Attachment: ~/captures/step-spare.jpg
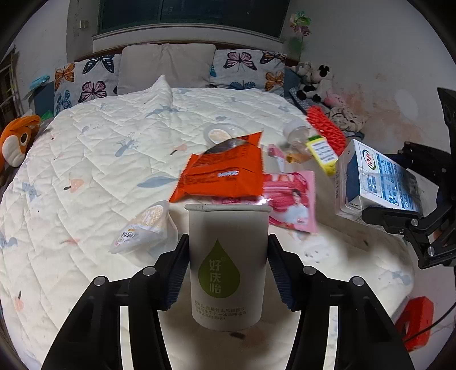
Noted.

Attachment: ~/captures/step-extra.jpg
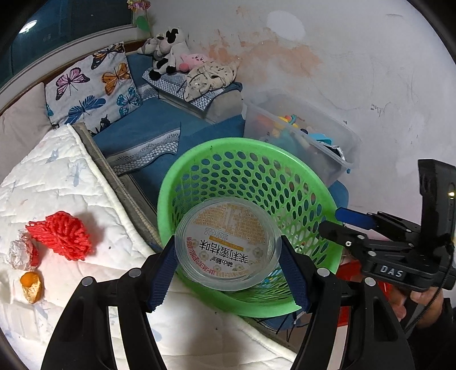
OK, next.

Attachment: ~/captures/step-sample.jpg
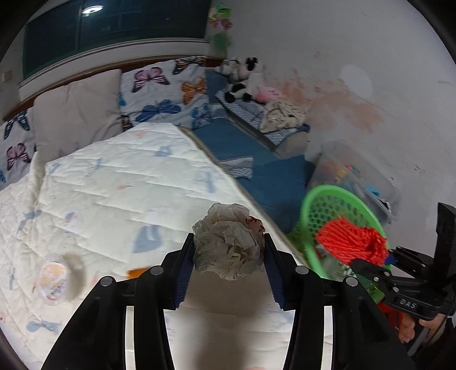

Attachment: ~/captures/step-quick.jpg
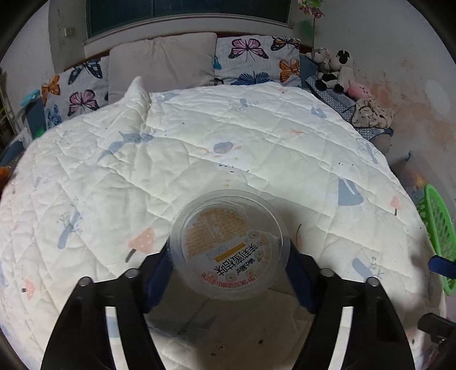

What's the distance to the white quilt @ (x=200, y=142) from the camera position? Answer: 19.5 centimeters
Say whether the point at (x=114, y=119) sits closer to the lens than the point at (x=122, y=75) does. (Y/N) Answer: Y
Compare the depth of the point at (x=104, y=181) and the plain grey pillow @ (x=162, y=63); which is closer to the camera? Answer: The point at (x=104, y=181)
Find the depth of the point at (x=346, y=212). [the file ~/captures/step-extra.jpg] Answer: 18.6 centimeters
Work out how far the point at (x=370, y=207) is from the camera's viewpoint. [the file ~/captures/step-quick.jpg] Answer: 15.3 centimeters
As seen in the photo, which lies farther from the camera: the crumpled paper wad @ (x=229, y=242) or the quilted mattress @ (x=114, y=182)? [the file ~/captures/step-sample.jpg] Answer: The quilted mattress
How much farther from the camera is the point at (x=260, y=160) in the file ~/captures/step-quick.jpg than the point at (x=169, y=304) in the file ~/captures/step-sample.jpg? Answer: 12.2 centimeters
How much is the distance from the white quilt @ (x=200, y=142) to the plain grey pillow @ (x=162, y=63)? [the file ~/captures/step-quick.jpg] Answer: 78.1 centimeters
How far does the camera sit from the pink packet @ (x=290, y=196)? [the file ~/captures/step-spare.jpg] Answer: 17.3 centimeters
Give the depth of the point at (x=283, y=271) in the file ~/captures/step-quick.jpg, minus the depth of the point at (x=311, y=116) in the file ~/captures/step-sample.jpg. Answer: -78.6 centimeters
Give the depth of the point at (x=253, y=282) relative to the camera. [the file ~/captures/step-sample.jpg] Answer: 19.2 centimeters
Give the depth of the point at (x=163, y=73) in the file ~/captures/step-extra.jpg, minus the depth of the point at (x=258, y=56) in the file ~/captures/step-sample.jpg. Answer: -13.2 centimeters
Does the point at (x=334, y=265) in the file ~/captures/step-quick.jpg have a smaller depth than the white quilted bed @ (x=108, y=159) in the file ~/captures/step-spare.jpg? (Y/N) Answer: Y
